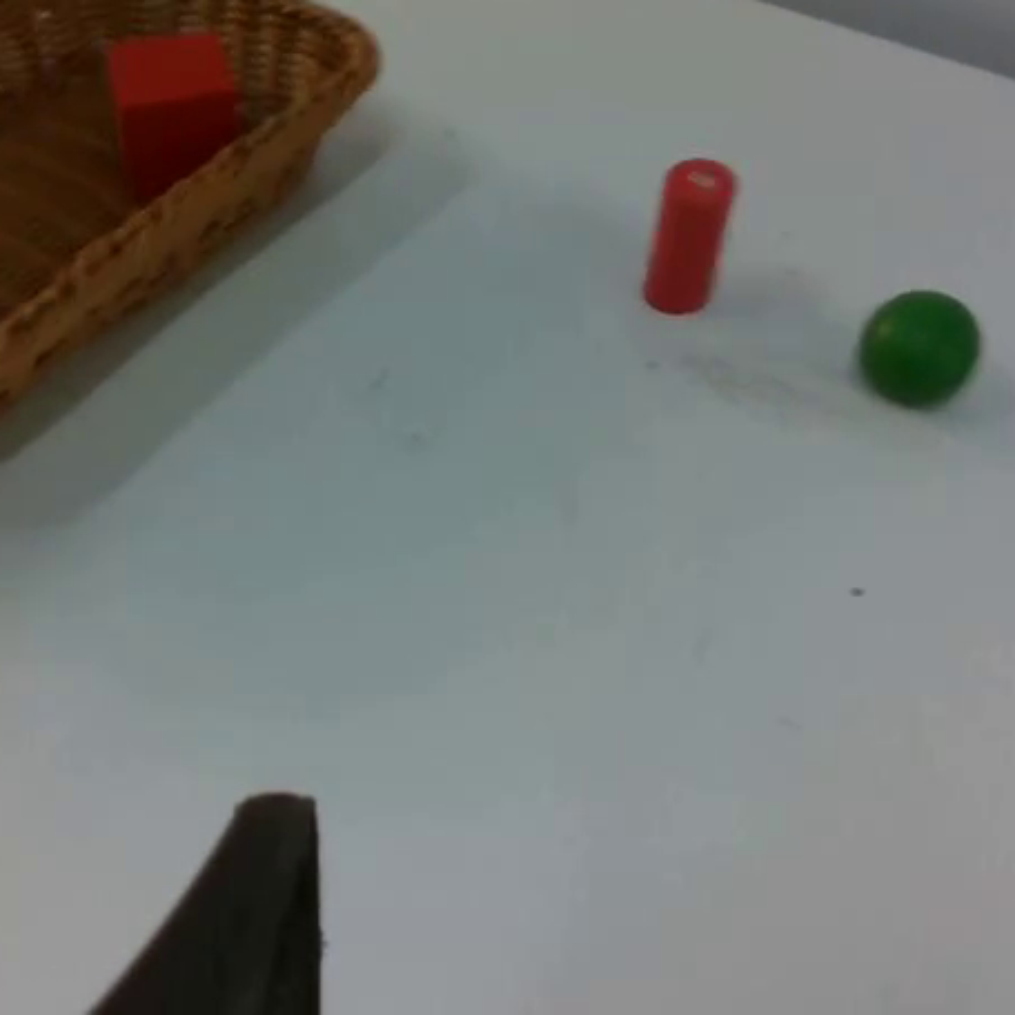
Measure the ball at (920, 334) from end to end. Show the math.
Actual span ≈ 4.3 cm
Opposite edges: (920, 292), (920, 406)
Span in the image = 406 - 292 = 114 px
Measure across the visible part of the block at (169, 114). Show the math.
Actual span ≈ 5.2 cm
Opposite edges: (118, 123), (239, 104)
Span in the image = √((239 - 118)² + (123 - 104)²) = 122 px
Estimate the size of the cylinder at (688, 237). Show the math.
Actual span ≈ 6.4 cm
Opposite edges: (670, 312), (707, 161)
Span in the image = √((707 - 670)² + (312 - 161)²) = 155 px
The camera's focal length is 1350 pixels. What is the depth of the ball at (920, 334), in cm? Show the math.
Distance from the camera = focal length · actual span / span in the image = 1350 · 4.3 / 114 = 50.9 cm
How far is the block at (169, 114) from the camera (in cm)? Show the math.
Distance from the camera = focal length · actual span / span in the image = 1350 · 5.2 / 122 = 57.5 cm
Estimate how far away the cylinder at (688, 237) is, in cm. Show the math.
Distance from the camera = focal length · actual span / span in the image = 1350 · 6.4 / 155 = 55.7 cm
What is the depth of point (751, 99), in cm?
67.6
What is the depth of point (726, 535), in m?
0.496
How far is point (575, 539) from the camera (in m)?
0.496
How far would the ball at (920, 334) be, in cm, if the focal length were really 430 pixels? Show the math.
Distance from the camera = focal length · actual span / span in the image = 430 · 4.3 / 114 = 16.2 cm
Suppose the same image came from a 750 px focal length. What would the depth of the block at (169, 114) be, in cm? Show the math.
Distance from the camera = focal length · actual span / span in the image = 750 · 5.2 / 122 = 32.0 cm
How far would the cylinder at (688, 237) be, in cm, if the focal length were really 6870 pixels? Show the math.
Distance from the camera = focal length · actual span / span in the image = 6870 · 6.4 / 155 = 283.7 cm
